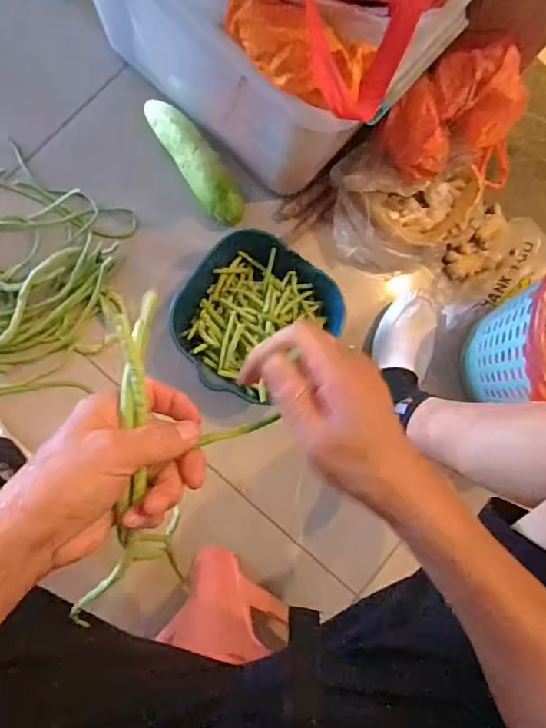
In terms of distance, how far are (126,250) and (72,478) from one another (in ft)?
1.831

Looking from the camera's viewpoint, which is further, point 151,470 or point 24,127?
point 24,127

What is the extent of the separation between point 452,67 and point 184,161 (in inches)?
14.76

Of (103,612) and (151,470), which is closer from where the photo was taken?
(151,470)

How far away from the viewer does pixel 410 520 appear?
317mm

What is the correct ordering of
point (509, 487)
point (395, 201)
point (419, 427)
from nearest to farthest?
point (509, 487) < point (419, 427) < point (395, 201)

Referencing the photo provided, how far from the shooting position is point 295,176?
0.775m

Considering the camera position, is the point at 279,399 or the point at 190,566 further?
the point at 190,566

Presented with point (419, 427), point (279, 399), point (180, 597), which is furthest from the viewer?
point (180, 597)

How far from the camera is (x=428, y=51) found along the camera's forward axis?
596 mm

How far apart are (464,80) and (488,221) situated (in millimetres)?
243

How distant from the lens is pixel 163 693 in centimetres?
38.7

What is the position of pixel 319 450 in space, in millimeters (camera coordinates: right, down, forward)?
(28, 51, 320)

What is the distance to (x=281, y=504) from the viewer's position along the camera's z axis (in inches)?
31.13

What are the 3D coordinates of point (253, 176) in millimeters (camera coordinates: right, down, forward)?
(-28, -266, 774)

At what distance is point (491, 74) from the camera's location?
683mm

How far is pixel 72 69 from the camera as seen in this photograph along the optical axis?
872mm

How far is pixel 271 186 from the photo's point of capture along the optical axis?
77.3 cm

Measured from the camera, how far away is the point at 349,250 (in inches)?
31.98

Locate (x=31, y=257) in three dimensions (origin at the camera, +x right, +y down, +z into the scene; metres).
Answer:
(-0.343, -0.151, 0.770)

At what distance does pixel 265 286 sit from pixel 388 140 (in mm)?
251

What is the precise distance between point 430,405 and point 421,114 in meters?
0.355

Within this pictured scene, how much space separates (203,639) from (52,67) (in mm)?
863
